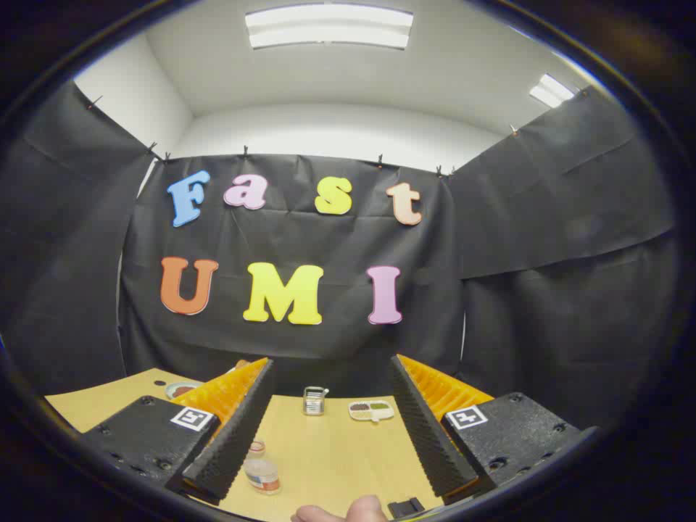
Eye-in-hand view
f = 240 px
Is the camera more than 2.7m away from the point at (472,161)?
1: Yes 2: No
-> 2: No
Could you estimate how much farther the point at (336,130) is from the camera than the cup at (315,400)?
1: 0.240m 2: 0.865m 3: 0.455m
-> 2: 0.865m
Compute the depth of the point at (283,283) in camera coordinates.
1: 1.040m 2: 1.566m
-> 1: 1.040m
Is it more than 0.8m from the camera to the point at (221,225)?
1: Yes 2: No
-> 1: Yes
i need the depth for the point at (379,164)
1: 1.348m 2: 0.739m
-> 1: 1.348m
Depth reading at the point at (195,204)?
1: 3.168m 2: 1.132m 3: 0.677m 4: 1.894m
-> 2: 1.132m
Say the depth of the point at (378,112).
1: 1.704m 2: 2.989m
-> 1: 1.704m
